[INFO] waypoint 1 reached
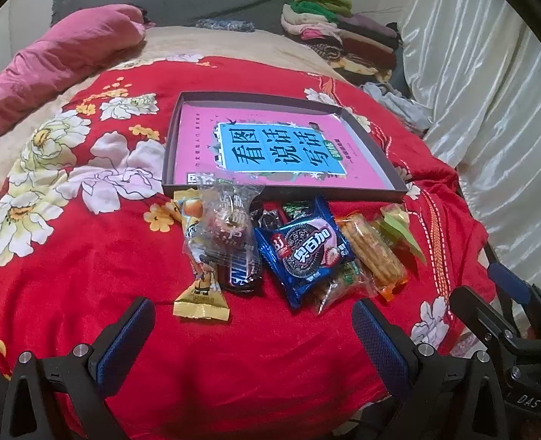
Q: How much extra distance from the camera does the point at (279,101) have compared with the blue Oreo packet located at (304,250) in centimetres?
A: approximately 20.0 cm
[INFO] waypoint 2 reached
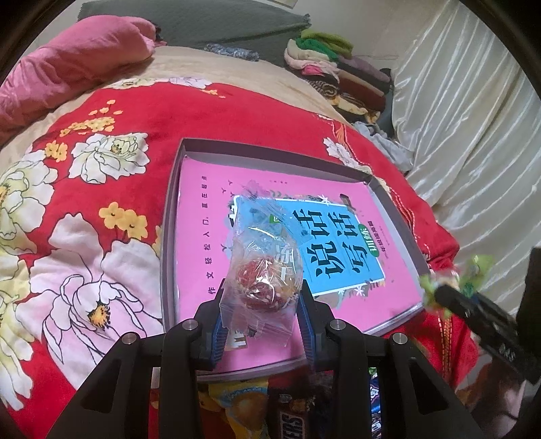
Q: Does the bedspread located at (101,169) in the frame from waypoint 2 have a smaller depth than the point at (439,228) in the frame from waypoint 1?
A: yes
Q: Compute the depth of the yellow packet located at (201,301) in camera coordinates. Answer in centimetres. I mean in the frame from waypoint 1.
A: approximately 15.6 cm
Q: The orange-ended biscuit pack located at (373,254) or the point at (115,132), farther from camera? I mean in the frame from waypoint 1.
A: the point at (115,132)
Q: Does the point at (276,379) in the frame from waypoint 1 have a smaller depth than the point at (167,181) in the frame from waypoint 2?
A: yes
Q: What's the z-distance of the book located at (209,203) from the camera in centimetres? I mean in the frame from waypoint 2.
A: approximately 19.7 cm
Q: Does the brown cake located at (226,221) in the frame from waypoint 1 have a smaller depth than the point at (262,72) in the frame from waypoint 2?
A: yes
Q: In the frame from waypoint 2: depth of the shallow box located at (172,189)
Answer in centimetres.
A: approximately 16.5 cm
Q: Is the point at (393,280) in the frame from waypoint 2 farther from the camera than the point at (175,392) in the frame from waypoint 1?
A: yes
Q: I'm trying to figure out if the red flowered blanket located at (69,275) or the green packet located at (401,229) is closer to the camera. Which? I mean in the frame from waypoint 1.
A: the red flowered blanket
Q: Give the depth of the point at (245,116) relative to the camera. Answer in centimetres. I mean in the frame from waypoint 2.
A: approximately 35.4 cm
